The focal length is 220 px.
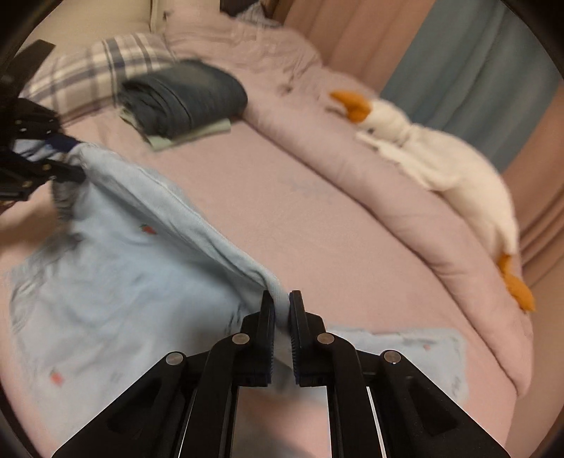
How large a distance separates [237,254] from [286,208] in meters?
0.195

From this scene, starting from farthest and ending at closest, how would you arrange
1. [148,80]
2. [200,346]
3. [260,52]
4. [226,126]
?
[260,52]
[226,126]
[148,80]
[200,346]

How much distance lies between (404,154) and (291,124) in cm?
29.7

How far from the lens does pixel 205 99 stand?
294mm

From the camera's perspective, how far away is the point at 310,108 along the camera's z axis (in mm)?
458

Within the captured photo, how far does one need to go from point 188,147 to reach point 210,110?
74 mm

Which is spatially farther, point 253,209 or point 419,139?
point 419,139

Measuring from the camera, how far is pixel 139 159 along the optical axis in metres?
0.263

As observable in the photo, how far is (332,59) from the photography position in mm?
728

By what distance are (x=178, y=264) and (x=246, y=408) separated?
155mm

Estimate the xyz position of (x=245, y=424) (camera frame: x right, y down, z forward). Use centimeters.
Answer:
(-3.1, 16.3, 13.9)

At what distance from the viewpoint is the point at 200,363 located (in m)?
0.066

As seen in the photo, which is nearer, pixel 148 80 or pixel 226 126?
pixel 148 80

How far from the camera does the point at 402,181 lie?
385 millimetres

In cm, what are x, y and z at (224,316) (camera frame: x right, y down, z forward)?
(-5.2, 7.2, 18.9)

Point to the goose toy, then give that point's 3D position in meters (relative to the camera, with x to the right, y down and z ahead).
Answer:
(440, 166), at (0.400, -0.184, 0.416)

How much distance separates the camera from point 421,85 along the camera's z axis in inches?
23.56

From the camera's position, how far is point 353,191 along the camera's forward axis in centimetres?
38.5
